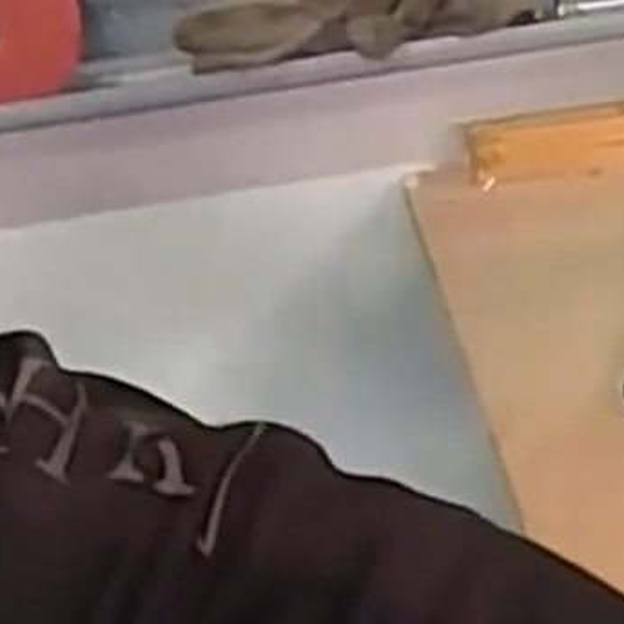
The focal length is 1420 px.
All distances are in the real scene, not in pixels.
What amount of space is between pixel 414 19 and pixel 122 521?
57.3cm

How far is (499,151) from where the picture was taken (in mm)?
832

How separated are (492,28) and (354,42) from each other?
79 mm

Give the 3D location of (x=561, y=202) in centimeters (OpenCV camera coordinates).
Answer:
(14.9, -6.5, 84.1)

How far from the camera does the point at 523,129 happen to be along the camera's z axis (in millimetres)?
826

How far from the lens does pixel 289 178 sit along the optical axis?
876 mm

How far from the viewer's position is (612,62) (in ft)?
2.690

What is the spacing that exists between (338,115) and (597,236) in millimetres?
175

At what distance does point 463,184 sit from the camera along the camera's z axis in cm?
84.7

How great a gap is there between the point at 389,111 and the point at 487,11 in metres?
0.104

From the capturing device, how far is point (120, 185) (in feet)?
2.798

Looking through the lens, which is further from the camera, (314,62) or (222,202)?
(222,202)

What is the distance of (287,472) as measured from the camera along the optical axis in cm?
28.0

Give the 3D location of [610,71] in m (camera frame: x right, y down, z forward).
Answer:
(0.176, -0.141, 0.822)

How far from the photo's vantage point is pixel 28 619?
24.4cm

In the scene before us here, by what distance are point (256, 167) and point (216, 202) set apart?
32 mm

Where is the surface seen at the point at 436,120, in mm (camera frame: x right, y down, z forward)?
(75, -115, 851)

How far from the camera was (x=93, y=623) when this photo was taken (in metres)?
0.247

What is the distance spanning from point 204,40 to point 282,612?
0.541 m
